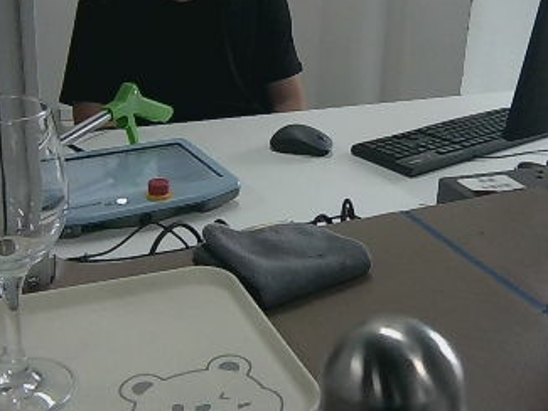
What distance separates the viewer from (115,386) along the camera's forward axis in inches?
21.67

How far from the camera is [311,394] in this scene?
0.539 meters

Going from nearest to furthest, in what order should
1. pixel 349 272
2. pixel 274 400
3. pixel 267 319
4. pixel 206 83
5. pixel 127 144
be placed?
1. pixel 274 400
2. pixel 267 319
3. pixel 349 272
4. pixel 127 144
5. pixel 206 83

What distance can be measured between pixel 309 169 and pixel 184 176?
22.1 centimetres

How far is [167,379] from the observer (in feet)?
1.834

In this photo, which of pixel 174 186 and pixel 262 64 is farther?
pixel 262 64

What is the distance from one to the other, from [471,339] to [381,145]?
2.441 ft

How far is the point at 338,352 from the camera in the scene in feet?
0.451

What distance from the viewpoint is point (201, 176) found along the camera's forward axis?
1142 millimetres

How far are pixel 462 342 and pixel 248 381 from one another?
174mm

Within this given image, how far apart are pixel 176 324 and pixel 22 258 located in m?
0.172

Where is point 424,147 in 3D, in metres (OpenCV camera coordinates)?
(0.257, -0.100, 1.327)

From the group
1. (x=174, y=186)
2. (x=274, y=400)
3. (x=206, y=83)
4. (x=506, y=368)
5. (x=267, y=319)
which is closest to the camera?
(x=274, y=400)

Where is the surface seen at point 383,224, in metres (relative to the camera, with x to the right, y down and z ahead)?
(0.114, 0.020, 0.813)

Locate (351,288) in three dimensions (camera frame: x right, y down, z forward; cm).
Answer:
(6.8, 7.3, 68.7)

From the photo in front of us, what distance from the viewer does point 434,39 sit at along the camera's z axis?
8.119 feet

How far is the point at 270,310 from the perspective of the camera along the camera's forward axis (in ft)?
2.134

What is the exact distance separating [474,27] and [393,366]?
2.382 m

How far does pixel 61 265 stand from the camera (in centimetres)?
70.1

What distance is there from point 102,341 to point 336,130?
92.3 centimetres

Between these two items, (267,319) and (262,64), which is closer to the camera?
(267,319)

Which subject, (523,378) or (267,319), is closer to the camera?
(523,378)

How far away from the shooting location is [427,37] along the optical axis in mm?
2502
